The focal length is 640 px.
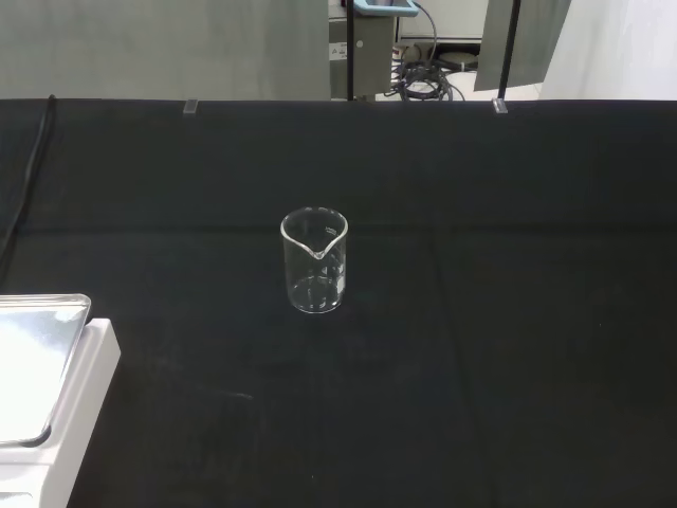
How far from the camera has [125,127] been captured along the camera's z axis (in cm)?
98.0

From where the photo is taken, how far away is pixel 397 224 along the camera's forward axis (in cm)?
81.6

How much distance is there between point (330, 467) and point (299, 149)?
1.689ft

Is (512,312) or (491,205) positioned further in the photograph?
(491,205)

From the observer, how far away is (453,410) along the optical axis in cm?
60.6

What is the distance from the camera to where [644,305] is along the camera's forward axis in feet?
2.35

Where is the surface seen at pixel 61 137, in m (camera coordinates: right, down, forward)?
(-0.409, -0.173, 0.955)

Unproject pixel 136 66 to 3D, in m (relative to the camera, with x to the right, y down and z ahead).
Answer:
(-0.529, -0.491, 1.689)

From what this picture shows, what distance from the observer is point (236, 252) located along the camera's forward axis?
2.523ft

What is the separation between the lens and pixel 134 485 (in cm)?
54.3

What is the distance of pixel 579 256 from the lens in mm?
776

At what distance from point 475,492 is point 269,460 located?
17.6 centimetres

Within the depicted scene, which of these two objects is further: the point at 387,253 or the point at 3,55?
the point at 3,55

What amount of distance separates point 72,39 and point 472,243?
1.28 metres

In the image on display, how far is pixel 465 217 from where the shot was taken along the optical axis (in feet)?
2.73

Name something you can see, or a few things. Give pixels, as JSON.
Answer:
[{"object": "beaker", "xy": [314, 262]}]

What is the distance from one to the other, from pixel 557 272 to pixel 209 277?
40.1cm

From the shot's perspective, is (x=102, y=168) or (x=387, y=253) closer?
(x=387, y=253)
